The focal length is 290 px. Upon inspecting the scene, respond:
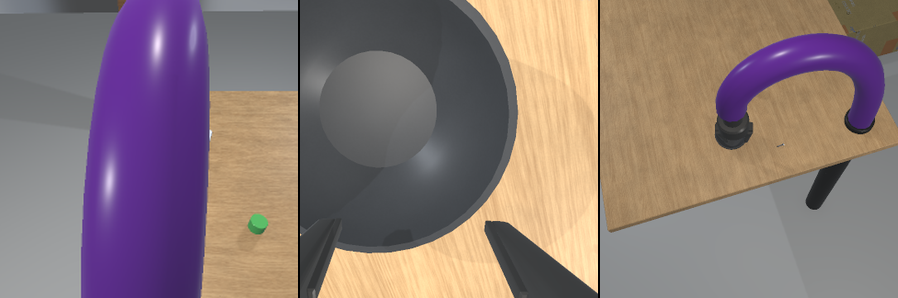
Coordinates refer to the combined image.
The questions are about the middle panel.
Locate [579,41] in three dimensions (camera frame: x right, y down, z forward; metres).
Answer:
(0.055, -0.047, 0.134)

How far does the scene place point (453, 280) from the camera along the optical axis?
0.164 m

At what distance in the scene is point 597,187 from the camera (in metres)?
0.159

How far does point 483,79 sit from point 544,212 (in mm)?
85

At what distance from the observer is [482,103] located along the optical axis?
114mm

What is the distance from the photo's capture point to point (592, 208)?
0.531 feet

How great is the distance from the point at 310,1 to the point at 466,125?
0.074 metres

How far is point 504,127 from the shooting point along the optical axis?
0.104 metres

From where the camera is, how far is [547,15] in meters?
0.129

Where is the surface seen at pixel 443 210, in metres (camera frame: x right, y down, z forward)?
(-0.002, 0.025, 0.118)

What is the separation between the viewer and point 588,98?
5.64 inches

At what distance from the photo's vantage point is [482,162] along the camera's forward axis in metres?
0.115

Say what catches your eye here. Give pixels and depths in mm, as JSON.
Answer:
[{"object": "bowl", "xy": [370, 116], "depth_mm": 125}]
